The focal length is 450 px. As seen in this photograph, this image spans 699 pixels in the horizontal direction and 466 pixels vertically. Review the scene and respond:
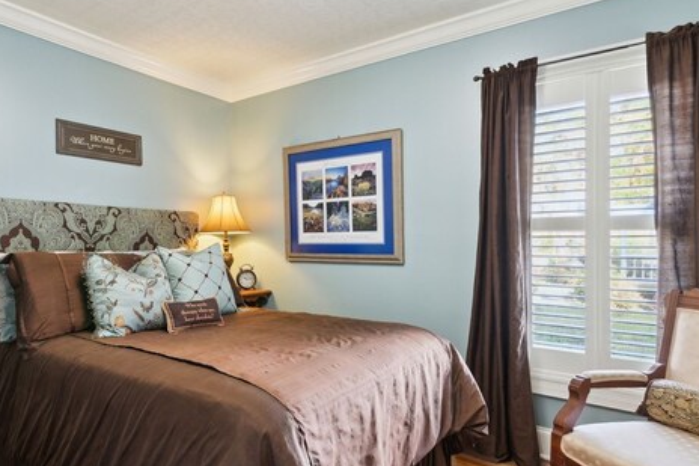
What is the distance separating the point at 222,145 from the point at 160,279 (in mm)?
1869

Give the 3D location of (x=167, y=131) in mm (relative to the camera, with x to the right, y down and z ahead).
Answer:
(-1419, -785, 3395)

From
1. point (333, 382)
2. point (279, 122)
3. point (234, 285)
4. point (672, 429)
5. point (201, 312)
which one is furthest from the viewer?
point (279, 122)

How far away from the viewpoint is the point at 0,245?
2303mm

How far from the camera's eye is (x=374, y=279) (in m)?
3.26

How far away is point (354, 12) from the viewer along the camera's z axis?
2767 mm

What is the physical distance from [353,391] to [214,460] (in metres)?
0.53

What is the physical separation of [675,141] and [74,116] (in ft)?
11.0

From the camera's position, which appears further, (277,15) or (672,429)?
(277,15)

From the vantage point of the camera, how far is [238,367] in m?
1.55

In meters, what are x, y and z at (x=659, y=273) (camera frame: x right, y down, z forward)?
(1.48, 0.20, 2.35)

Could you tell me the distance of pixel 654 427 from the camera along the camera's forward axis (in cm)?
197

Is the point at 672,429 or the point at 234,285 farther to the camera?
the point at 234,285

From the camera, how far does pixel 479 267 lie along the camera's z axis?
8.99 feet

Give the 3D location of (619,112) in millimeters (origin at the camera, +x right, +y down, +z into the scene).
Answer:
(1392, -627, 2521)

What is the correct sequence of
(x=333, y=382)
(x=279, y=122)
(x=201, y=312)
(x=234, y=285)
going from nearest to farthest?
(x=333, y=382), (x=201, y=312), (x=234, y=285), (x=279, y=122)

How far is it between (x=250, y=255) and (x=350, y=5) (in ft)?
7.07

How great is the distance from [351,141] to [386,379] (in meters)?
1.99

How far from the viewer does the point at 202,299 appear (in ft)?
8.02

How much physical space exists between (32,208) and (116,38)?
1.27 metres

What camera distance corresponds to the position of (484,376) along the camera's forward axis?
2.70 metres

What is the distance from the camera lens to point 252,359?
1.66 m

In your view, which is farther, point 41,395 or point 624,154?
point 624,154
